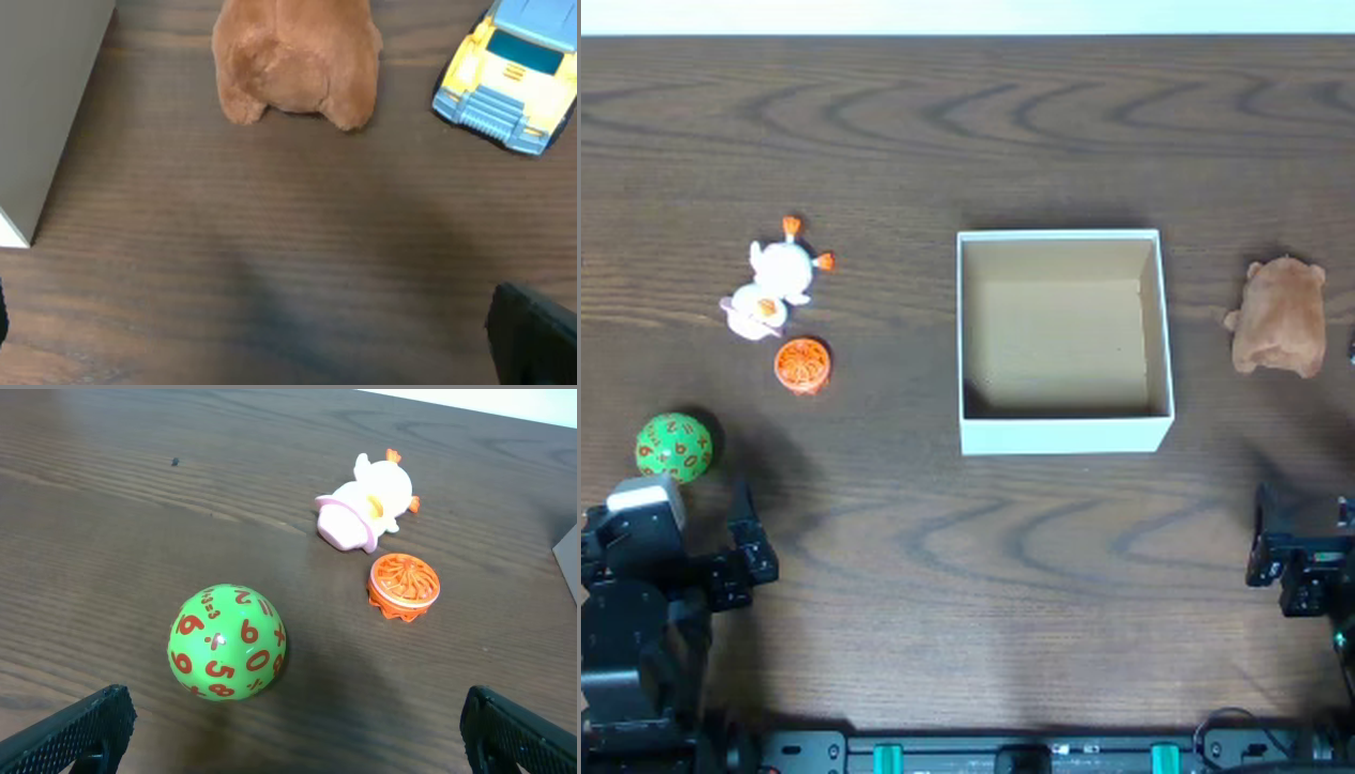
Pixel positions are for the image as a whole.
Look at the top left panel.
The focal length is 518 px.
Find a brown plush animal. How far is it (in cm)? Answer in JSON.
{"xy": [301, 24], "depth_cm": 23.2}
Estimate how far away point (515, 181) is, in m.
0.256
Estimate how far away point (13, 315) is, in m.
0.220
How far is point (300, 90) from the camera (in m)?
0.258
